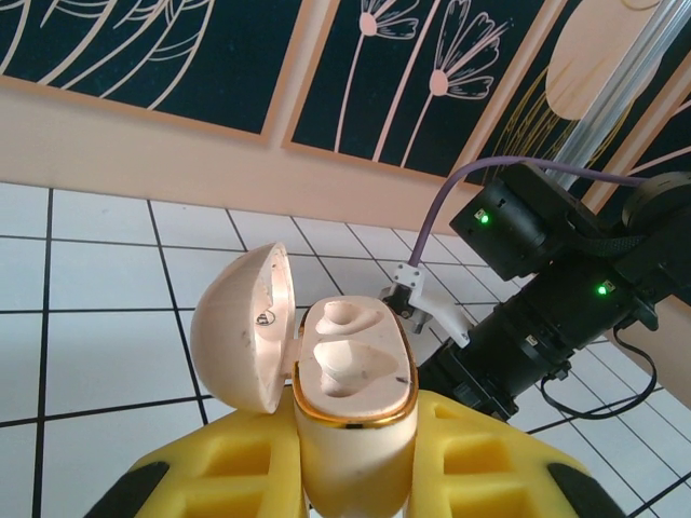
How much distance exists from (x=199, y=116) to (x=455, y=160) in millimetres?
427

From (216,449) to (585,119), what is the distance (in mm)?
931

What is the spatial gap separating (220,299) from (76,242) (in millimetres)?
418

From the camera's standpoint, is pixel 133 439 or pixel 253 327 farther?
pixel 133 439

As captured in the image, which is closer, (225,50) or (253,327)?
(253,327)

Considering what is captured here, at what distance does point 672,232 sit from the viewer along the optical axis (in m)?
0.228

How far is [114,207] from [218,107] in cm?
16.6

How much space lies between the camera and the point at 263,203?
1.986 ft

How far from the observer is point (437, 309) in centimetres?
32.0

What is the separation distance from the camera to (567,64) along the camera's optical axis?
0.704m

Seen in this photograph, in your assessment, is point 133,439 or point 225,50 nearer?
point 133,439

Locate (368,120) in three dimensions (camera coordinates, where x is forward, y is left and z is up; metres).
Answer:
(0.601, -0.036, 0.199)

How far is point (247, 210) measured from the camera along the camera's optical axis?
0.601m

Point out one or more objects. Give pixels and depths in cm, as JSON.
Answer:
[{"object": "charging case", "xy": [351, 389], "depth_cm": 7.9}]

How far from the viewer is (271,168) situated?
579 mm

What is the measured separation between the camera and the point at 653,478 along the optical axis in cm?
46.2

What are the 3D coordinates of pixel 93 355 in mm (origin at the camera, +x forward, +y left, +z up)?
(321, 189, -71)

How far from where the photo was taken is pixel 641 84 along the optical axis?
0.757 meters
